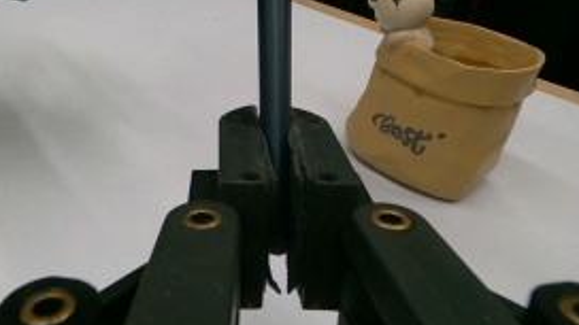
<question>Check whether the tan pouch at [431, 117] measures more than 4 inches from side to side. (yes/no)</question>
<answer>No.</answer>
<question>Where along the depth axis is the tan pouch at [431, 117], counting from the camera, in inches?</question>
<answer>8.9 inches.</answer>
